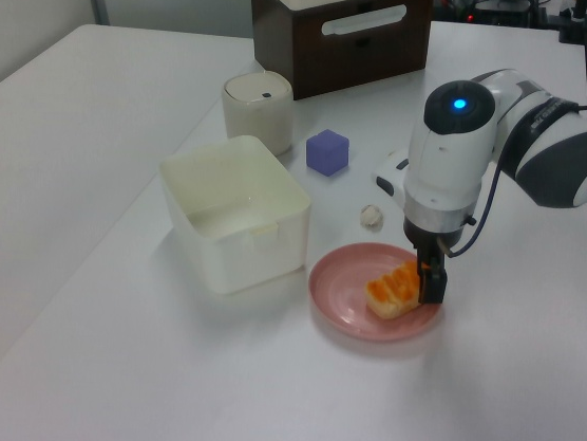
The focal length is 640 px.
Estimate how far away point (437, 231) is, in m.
0.774
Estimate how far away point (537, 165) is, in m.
0.674
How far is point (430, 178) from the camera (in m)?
0.704
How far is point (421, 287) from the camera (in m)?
0.870
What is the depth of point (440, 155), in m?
0.672
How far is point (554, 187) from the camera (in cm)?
66.6
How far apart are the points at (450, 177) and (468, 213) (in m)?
0.088
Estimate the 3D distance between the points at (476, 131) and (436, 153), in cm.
4.7
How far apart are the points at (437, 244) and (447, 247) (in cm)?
1.8
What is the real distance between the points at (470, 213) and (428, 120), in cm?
15.5
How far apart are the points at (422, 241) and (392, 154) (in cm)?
11.6
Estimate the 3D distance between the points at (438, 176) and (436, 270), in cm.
18.2
